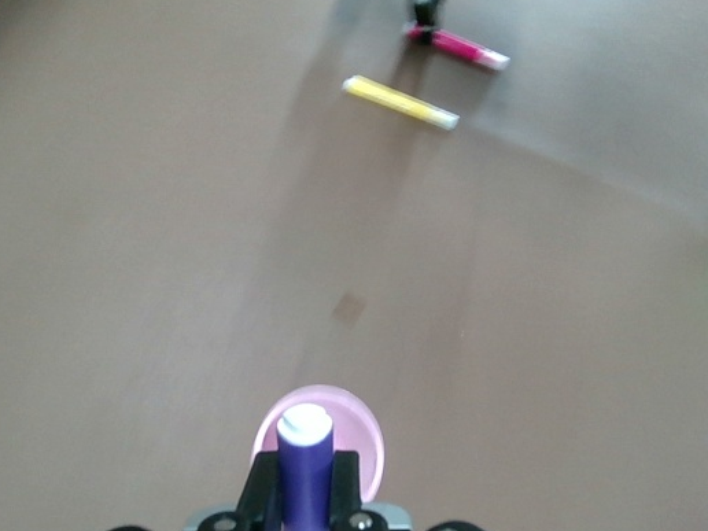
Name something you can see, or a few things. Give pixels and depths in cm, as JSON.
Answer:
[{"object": "purple pen", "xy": [303, 496], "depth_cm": 14.1}]

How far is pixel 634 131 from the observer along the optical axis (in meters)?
0.706

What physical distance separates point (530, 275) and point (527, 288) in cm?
1.7

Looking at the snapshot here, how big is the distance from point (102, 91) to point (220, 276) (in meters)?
0.240

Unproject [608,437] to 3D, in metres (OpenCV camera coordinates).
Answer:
(0.250, 0.169, 0.522)

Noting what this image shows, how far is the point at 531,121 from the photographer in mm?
669

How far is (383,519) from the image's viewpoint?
0.119 meters

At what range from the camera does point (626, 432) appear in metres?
0.528

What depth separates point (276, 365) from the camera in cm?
47.6

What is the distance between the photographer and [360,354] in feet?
1.631

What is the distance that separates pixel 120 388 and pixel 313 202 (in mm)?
256

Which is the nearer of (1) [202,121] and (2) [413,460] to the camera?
(2) [413,460]

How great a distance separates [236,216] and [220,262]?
53 mm

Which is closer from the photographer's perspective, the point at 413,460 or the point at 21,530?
the point at 21,530

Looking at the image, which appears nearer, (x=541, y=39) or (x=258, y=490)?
(x=258, y=490)

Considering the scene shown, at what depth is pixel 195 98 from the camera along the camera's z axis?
57.0cm

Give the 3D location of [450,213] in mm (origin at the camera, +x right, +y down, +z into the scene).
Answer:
(105, -57, 585)

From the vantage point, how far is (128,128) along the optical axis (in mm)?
537
